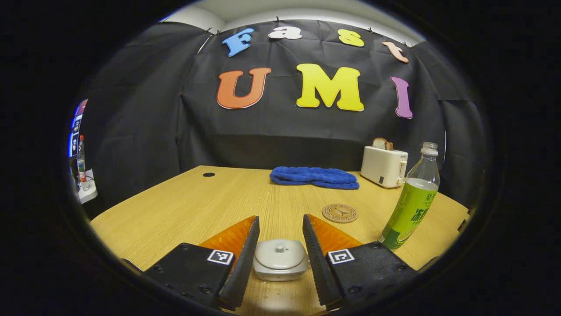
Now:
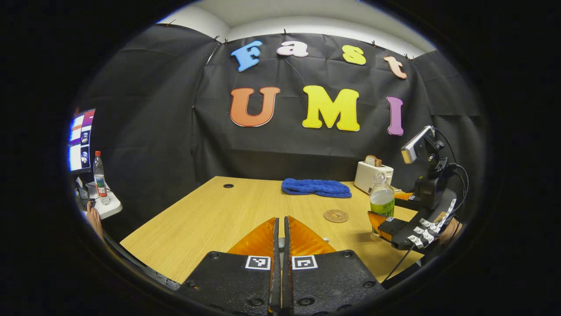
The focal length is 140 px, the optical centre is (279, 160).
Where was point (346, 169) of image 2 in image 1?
[350, 157]
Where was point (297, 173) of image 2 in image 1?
[292, 161]
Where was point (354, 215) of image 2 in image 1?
[365, 211]
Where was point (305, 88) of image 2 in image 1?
[298, 66]
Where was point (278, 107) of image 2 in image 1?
[269, 86]
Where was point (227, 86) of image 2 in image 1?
[216, 71]
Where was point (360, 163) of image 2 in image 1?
[368, 148]
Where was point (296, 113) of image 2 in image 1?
[289, 92]
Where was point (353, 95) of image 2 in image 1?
[354, 74]
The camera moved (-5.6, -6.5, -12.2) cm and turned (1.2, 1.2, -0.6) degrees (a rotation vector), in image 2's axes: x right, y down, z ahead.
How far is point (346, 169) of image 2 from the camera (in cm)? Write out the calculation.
Match in image 1: (350, 157)
Lens distortion: too large to triangulate
Depth ≈ 72.8 cm
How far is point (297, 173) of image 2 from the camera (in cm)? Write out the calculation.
Match in image 1: (292, 161)
Lens distortion: small
Corrected for the turn = (292, 161) rotated by (-1.2, -1.2, 0.6) degrees = (289, 164)
Disparity in y = 164 − 173 = -9 px, too small to triangulate
Depth ≈ 76.5 cm
